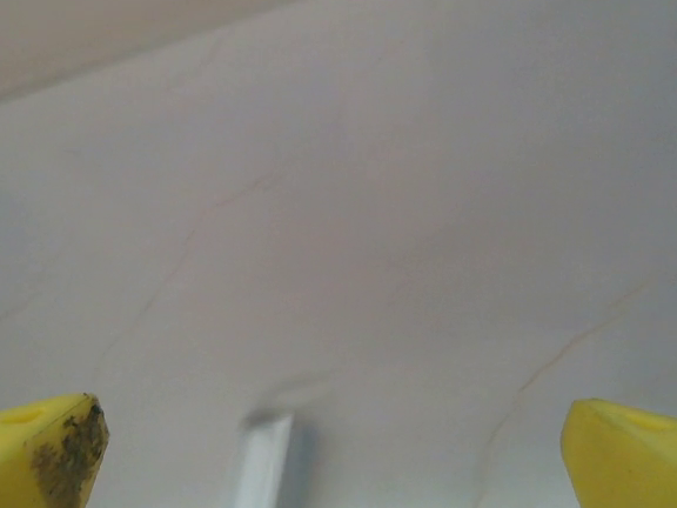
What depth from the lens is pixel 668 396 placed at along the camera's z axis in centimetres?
24.3

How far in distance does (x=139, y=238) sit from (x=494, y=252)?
0.282 metres

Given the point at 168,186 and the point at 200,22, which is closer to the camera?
the point at 168,186

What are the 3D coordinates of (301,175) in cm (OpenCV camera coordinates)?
(-3.0, -6.3, 37.4)

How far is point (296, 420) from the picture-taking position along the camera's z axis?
283 millimetres

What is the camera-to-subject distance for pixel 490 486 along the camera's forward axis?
24.3cm

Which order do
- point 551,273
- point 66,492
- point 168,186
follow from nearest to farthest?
point 66,492 < point 551,273 < point 168,186

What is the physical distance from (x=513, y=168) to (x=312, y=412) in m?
0.217

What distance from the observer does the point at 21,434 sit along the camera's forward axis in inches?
2.83

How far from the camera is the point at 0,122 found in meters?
0.522

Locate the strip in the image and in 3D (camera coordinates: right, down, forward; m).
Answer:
(261, 486), at (-0.044, 0.134, 0.263)

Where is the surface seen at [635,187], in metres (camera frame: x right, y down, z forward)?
(0.194, -0.043, 0.304)

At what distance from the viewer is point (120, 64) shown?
1.689 feet

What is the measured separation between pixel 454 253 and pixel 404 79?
0.172 m

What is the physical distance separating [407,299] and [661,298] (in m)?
0.145

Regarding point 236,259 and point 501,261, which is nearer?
point 501,261

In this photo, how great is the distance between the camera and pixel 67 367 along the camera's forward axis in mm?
342

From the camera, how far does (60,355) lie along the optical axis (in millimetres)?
348
